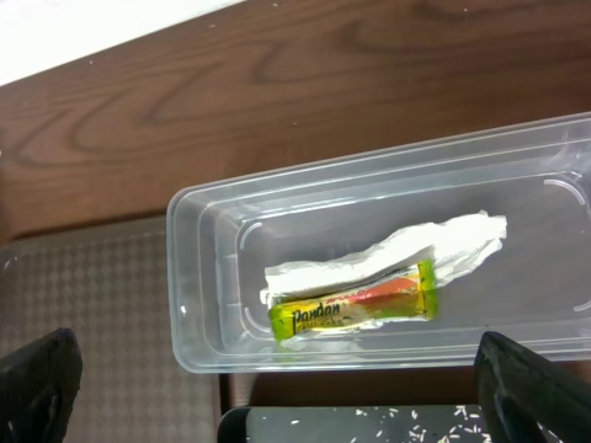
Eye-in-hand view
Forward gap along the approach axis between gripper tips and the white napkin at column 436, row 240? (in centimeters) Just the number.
20.5
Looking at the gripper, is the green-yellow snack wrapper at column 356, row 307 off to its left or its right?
right
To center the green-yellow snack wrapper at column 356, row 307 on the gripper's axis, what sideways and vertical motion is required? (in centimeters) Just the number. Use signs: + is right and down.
[6.5, 12.3]
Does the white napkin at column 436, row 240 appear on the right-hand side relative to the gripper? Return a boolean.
true
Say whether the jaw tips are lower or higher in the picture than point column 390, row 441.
higher
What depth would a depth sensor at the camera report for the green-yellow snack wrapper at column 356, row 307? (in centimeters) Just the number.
31.6
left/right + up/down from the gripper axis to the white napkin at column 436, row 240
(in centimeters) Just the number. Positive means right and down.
[12.7, 7.3]
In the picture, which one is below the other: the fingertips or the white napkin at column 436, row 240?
the fingertips
